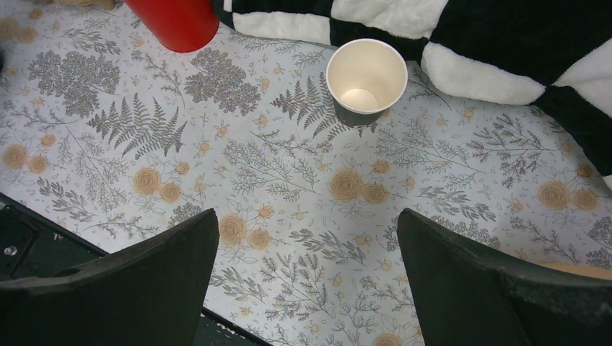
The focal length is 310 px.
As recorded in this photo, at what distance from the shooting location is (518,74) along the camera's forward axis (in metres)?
0.351

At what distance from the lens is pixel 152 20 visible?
1.359 feet

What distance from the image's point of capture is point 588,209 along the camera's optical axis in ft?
1.361

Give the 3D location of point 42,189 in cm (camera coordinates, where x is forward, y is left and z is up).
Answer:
(46.3, 39.9, -1.9)

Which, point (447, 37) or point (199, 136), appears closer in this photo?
point (447, 37)

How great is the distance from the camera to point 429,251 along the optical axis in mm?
109

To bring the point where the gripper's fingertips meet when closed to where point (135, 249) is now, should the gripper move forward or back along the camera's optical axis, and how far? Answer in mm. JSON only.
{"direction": "back", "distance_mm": 53}

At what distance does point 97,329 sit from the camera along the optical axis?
0.065 meters

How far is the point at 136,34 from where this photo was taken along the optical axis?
1.623ft

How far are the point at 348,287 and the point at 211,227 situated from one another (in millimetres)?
321

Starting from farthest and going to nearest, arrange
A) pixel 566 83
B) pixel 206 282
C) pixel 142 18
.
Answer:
pixel 142 18
pixel 566 83
pixel 206 282

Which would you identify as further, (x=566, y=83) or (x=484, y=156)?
(x=484, y=156)

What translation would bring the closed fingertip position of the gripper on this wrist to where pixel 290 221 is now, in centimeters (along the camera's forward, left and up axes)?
(28.6, 2.5, -4.4)

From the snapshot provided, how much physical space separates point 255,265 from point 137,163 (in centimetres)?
23.2

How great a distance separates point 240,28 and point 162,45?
0.137 metres

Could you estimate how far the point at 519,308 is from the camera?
0.063 meters

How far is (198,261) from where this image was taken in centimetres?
12.3

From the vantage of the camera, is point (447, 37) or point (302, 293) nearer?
point (447, 37)

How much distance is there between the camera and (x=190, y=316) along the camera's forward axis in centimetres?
11.6

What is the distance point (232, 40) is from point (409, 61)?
0.896 feet

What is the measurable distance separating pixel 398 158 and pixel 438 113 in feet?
0.294

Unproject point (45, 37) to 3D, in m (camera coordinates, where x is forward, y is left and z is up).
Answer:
(0.503, 0.429, 0.226)

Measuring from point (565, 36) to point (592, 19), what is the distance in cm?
2.1

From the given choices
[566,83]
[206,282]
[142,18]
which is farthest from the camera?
[142,18]

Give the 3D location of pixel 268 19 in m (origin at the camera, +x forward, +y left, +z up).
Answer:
(0.438, 0.058, 0.222)

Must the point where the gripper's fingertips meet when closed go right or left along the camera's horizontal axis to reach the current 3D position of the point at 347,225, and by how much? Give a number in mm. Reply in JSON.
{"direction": "right", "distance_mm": 54}

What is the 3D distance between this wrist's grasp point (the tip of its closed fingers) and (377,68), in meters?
0.297
